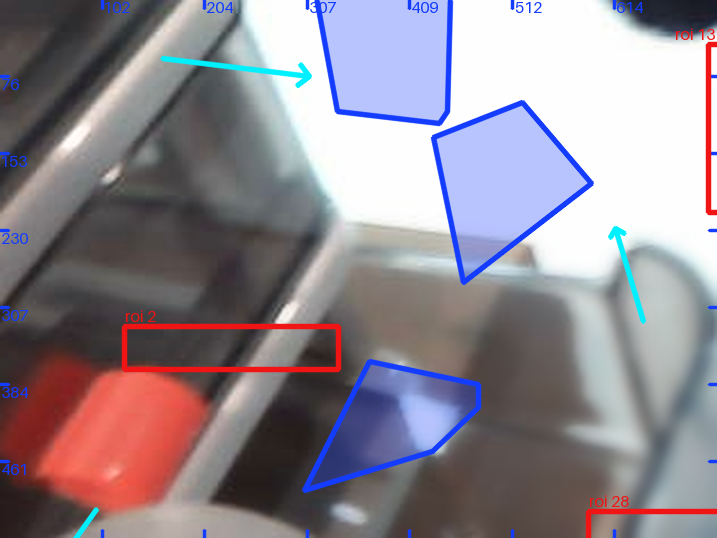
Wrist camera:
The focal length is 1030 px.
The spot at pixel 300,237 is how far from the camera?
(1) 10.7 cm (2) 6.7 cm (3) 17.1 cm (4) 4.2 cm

3

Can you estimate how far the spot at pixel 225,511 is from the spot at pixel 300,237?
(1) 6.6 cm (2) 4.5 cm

1

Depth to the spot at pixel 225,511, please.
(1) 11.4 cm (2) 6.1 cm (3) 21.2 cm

1

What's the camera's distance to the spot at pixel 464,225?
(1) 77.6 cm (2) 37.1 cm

2

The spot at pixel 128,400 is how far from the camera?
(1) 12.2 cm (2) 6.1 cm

1

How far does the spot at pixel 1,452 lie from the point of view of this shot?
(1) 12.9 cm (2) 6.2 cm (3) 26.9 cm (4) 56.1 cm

1

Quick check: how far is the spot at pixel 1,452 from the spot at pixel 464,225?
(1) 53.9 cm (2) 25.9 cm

2

